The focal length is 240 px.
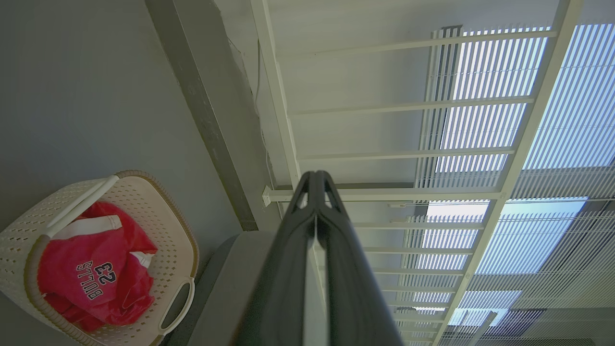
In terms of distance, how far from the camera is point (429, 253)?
1.095m

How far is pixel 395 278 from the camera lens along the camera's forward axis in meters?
1.264

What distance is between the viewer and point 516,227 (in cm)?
109.5

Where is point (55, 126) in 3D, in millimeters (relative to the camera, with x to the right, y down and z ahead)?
(-409, -62, 365)

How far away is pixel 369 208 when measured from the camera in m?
1.180

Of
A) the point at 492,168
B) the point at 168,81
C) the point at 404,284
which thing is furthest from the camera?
the point at 404,284

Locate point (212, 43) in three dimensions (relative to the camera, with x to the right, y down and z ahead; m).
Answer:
(-0.279, -0.365, 0.701)

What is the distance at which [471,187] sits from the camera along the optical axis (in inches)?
37.35

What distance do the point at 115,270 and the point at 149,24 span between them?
549mm

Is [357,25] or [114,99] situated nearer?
[114,99]

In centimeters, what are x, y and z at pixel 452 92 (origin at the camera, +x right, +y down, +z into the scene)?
(50.2, -24.4, 79.2)

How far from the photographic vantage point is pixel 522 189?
1.011 meters

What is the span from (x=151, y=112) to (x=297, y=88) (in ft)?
1.897

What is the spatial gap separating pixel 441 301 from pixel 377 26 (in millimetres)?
1404

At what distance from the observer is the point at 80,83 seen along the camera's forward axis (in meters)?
0.405

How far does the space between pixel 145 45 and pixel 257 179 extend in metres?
0.583

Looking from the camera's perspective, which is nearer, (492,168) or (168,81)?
(168,81)

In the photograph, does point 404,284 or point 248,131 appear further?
point 404,284

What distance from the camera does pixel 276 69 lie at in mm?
731

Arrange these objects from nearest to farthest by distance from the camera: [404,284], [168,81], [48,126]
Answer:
[48,126] < [168,81] < [404,284]

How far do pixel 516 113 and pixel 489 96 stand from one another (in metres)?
0.110

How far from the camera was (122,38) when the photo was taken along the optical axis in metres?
0.487

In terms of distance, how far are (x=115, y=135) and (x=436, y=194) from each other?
40.90 inches
